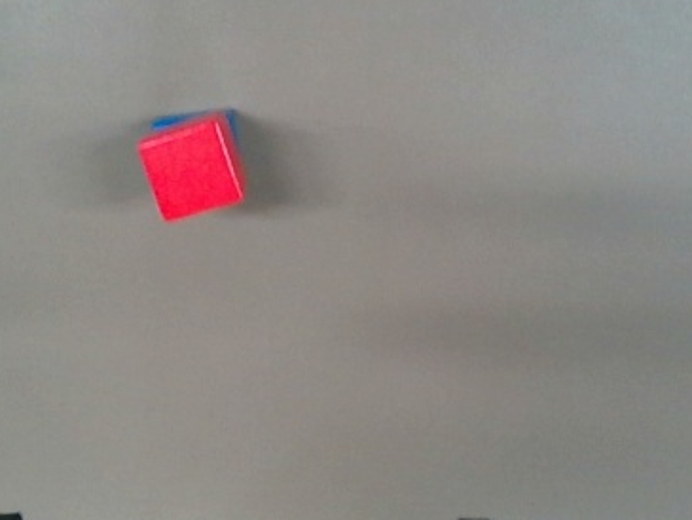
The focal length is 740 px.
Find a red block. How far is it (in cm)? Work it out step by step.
Location: (192, 167)
Endpoints: (144, 174), (239, 156)
Size in the image = √((239 - 144)² + (174 - 156)²) = 97 px
Actual size ≈ 5.6 cm
Depth = focal length · actual size / size in the image = 740 · 5.6 / 97 = 42.7 cm
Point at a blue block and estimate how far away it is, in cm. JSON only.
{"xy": [196, 118], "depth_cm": 46.0}
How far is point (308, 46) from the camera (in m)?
0.493
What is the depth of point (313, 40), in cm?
49.2
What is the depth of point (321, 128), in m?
0.510
